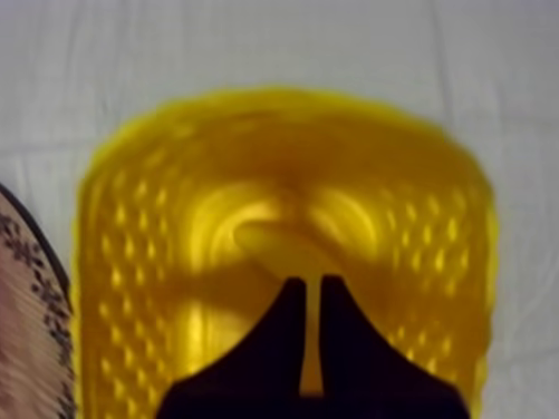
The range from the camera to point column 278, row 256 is 271 mm.
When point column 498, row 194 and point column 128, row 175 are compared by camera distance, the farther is point column 498, row 194.
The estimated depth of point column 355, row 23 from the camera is 290 mm.
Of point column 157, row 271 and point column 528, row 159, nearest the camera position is point column 157, row 271.
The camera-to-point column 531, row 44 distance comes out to 289 mm.
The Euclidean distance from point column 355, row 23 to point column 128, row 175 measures 195 mm.
